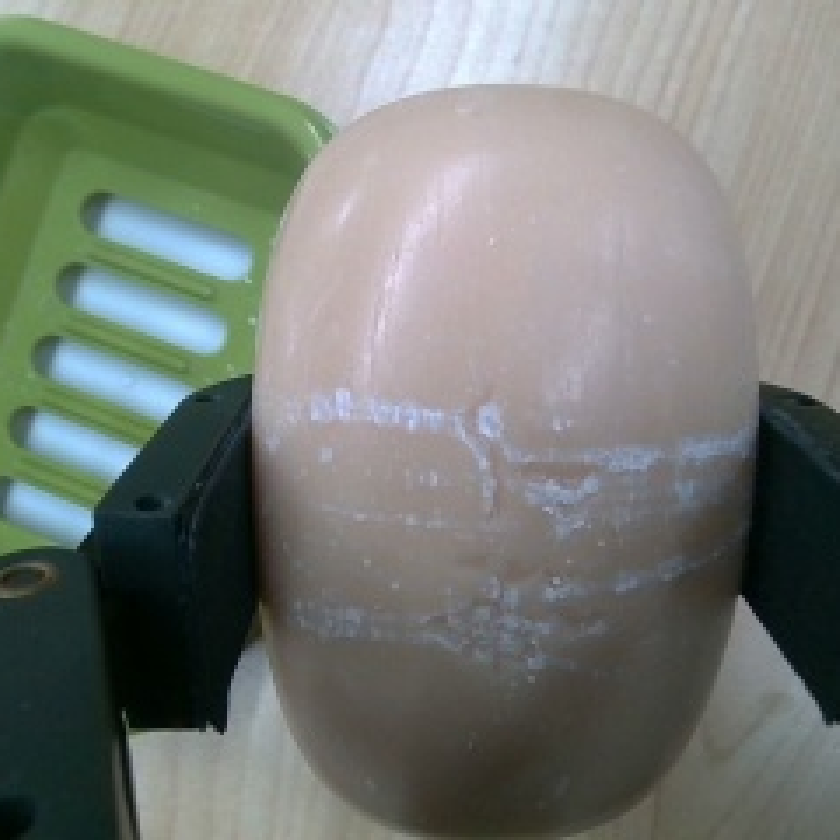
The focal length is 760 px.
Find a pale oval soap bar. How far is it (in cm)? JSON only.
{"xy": [505, 393], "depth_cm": 6.8}
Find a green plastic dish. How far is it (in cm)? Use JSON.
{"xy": [99, 166], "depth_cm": 17.1}
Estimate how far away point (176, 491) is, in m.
0.069
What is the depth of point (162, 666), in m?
0.069
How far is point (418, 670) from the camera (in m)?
0.075
